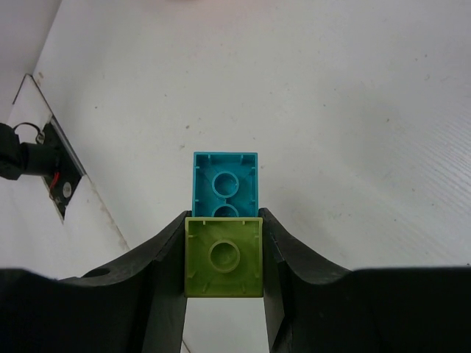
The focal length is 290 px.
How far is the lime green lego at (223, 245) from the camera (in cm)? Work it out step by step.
Real size ≈ 3.2 cm
Endpoints: (223, 218), (223, 296)
Apparent size = 296 − 218 = 78 px
Distance from the camera = focal length × real size ÷ apparent size = 290 × 3.2 ÷ 78 = 11.9 cm
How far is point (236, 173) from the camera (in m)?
0.15
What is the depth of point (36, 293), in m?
0.04
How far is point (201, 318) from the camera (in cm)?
35.6
